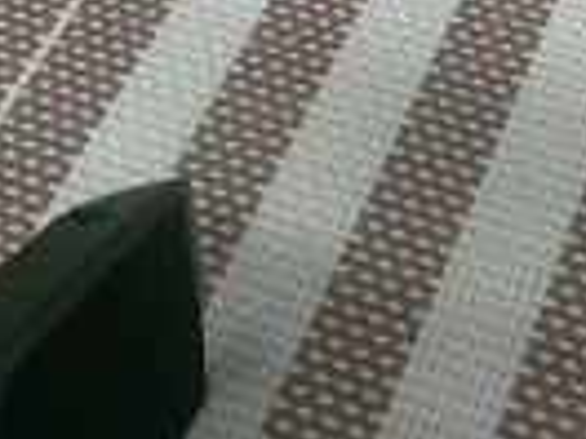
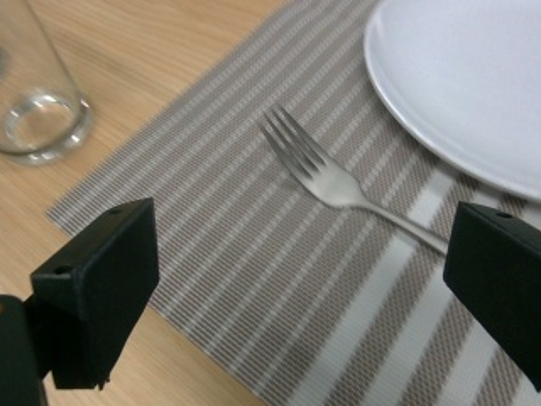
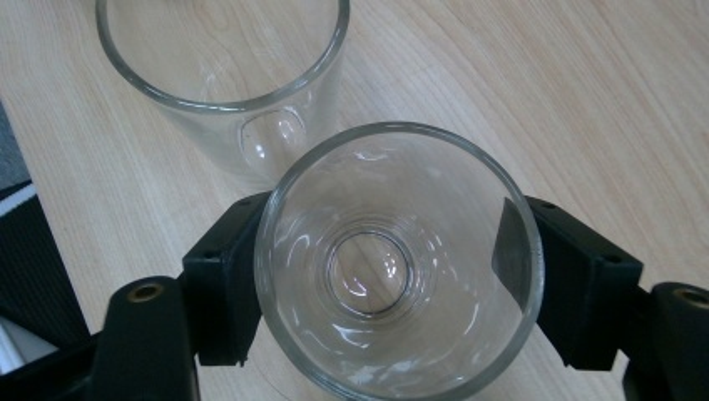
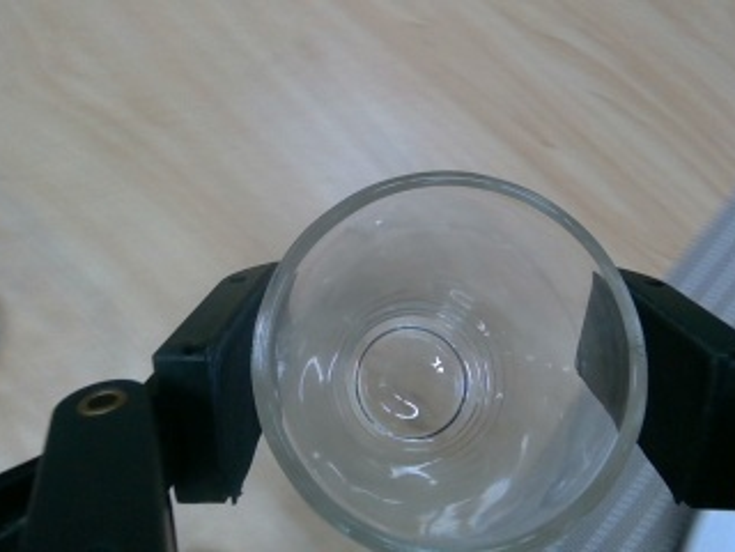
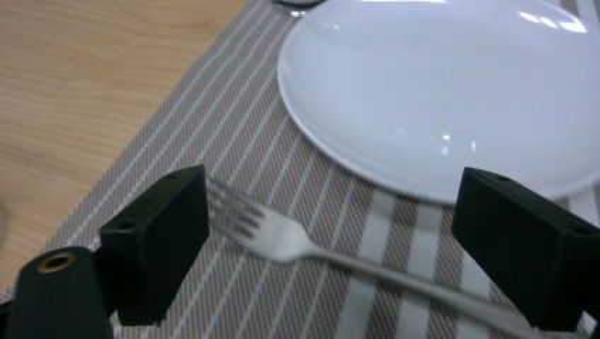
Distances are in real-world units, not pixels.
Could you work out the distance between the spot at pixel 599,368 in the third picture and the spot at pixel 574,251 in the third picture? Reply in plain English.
Around 2.5 cm, point to point.

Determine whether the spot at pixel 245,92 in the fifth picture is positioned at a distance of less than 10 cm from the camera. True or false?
false

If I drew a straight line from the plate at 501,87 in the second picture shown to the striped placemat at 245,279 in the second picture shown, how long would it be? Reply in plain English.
I get 18.9 cm.

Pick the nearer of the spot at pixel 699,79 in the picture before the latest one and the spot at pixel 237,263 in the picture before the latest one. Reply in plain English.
The spot at pixel 237,263 in the picture before the latest one is closer.

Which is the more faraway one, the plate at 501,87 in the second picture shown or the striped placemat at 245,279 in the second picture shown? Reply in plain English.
That would be the plate.

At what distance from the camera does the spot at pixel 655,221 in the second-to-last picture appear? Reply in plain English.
26.8 cm, roughly.

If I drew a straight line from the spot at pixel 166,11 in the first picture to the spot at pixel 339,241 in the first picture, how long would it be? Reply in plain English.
Roughly 4.0 cm.

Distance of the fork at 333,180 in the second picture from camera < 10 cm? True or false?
false

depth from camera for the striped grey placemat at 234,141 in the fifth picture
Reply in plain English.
About 18.7 cm.

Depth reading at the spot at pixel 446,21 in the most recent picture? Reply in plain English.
Estimated at 23.4 cm.

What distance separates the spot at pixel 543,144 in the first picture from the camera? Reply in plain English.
10.9 cm.

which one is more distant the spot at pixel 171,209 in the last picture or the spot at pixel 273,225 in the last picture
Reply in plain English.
Farther: the spot at pixel 273,225 in the last picture

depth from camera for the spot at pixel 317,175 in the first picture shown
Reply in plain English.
That's 11.3 cm.

